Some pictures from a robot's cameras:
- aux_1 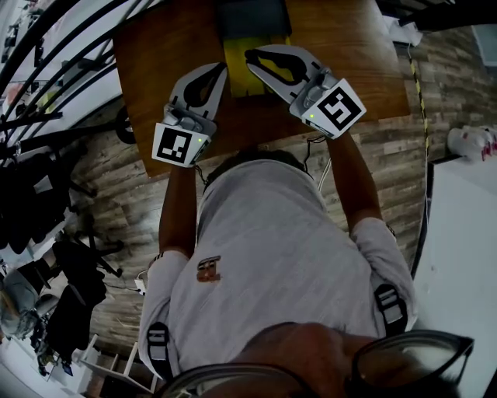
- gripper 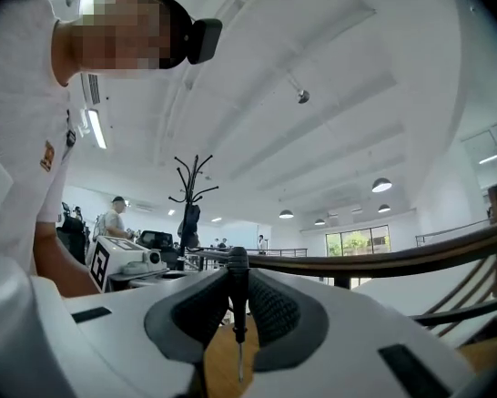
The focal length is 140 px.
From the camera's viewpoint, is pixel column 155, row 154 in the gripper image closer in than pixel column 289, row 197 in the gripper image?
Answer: yes
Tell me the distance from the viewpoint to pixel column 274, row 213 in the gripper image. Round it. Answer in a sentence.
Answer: In camera coordinates, pixel column 274, row 213 in the gripper image has a depth of 7.1 m.
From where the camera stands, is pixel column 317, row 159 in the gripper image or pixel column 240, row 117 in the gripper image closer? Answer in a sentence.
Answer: Of pixel column 317, row 159 in the gripper image and pixel column 240, row 117 in the gripper image, the lower depth value goes to pixel column 240, row 117 in the gripper image.
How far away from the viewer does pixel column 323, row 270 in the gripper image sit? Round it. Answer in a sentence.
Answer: Pixel column 323, row 270 in the gripper image appears at a camera distance of 0.5 m.
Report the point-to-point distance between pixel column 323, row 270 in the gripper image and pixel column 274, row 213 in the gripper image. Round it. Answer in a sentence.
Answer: Measured point to point, pixel column 323, row 270 in the gripper image and pixel column 274, row 213 in the gripper image are 6.7 m apart.
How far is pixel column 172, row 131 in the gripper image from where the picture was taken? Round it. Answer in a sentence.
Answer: As far as I can tell, pixel column 172, row 131 in the gripper image is 3.0 m from the camera.
